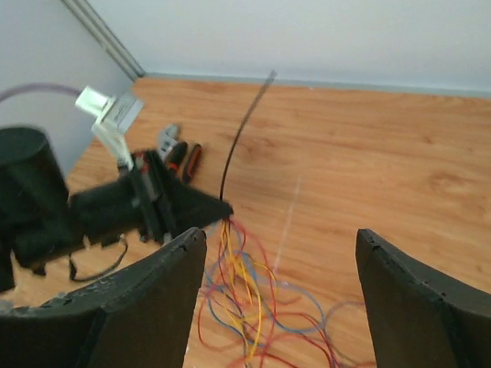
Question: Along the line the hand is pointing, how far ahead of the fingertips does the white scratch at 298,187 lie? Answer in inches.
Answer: 11.0 in

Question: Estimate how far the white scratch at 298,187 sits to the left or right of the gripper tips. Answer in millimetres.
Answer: Right: 31 mm

